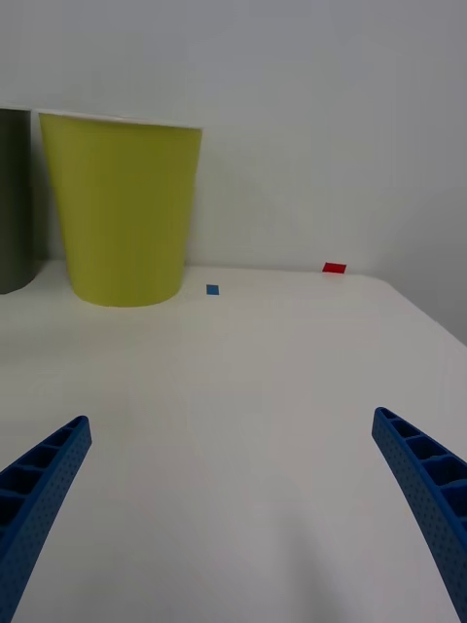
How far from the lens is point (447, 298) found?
2.588 ft

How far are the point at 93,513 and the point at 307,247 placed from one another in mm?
571

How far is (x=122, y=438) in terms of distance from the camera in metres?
0.308

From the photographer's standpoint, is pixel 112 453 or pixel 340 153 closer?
pixel 112 453

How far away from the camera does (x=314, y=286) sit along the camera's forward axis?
2.161ft

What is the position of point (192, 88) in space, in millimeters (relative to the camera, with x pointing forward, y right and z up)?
(561, -59, 332)

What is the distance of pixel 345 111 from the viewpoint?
0.598m

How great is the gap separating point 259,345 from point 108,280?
0.697 feet

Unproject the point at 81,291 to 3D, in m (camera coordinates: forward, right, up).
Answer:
(0.523, -0.207, 0.029)

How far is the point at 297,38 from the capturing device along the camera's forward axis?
1.786 ft

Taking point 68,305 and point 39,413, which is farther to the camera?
point 68,305

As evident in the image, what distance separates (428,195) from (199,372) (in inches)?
21.55

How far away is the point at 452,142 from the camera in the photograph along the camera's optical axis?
2.088 ft

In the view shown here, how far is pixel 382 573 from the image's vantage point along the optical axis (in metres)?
0.232

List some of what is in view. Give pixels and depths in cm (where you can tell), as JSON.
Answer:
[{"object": "light green bin", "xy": [122, 209], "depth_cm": 45.1}, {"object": "gray bin", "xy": [13, 203]}]

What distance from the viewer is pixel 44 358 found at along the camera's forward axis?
39.4cm

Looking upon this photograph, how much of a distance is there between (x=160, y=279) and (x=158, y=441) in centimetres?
26.5

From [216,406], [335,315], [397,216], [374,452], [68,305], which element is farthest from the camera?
[397,216]
